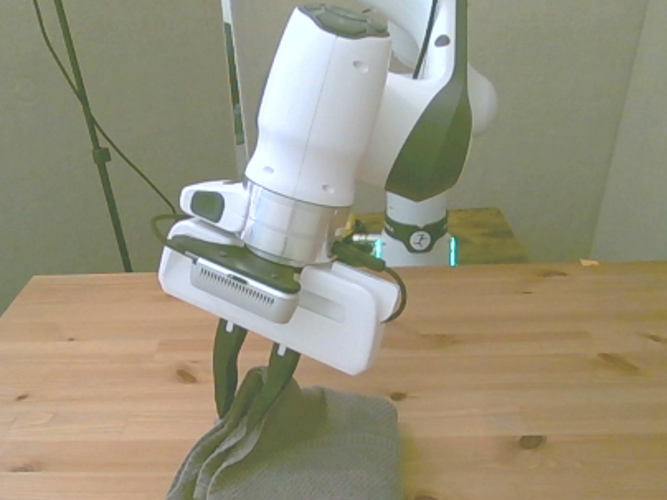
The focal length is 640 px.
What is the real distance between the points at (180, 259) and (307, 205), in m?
0.138
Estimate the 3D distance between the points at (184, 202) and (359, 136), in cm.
15.2
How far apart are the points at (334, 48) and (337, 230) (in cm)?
13.3
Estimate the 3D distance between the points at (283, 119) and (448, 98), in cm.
16.4
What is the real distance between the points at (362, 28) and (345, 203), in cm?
12.3
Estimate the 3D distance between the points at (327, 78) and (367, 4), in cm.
28.1
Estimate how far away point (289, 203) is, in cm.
47.0
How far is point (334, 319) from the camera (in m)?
0.508
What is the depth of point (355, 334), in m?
0.504
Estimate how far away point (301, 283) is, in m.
0.511
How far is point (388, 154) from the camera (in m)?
0.532
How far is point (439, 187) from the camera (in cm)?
55.1
